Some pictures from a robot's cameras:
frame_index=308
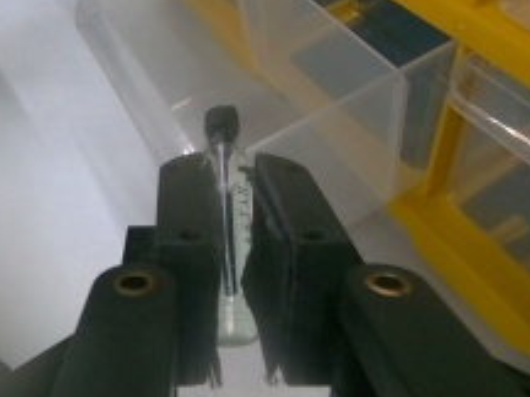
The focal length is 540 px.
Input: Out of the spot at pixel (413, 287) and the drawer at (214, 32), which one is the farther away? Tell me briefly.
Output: The drawer at (214, 32).
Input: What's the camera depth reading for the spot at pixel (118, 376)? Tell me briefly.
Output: 4.9 cm or so.
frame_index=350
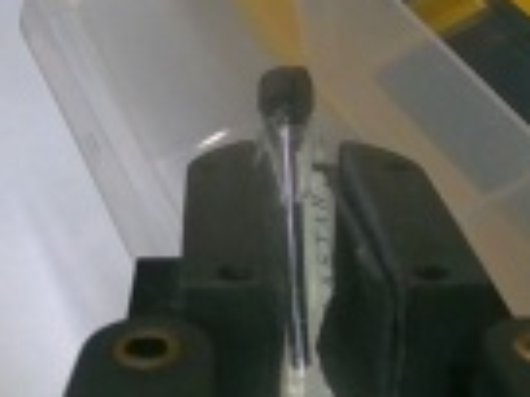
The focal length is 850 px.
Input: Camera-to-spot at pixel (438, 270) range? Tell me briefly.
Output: 7.0 cm.
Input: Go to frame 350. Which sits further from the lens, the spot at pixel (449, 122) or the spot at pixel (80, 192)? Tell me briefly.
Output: the spot at pixel (80, 192)
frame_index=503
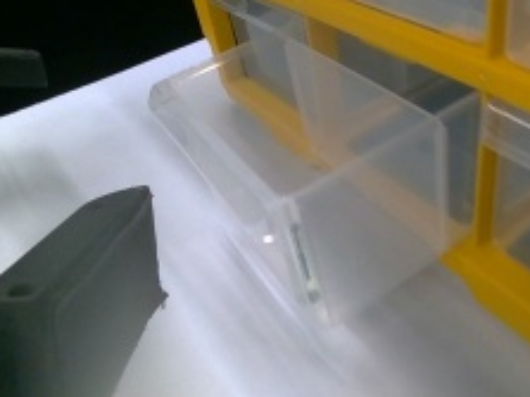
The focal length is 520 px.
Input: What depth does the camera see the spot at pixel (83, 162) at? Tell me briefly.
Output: It's roughly 40.8 cm from the lens.
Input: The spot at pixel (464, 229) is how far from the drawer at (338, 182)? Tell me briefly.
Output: I'd say 9.0 cm.
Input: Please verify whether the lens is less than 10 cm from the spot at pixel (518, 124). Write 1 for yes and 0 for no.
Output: 0
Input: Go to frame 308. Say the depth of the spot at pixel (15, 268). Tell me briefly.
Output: Depth: 26.1 cm.
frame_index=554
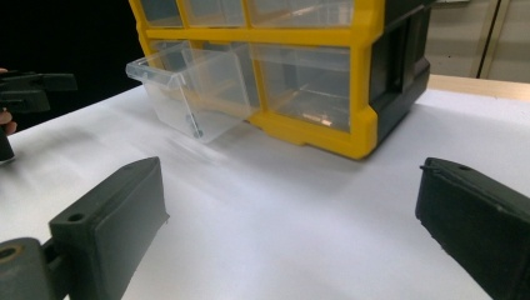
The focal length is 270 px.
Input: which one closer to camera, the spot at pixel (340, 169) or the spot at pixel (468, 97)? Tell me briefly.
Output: the spot at pixel (340, 169)
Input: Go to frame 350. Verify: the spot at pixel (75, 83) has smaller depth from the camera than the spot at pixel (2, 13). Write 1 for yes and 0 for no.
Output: 1
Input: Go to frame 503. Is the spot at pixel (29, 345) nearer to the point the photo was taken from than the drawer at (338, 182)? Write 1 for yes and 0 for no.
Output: 1
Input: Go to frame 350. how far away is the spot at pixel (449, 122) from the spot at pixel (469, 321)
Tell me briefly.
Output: 13.3 cm
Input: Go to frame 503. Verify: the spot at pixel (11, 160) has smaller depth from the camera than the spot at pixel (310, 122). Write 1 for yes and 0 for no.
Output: 0
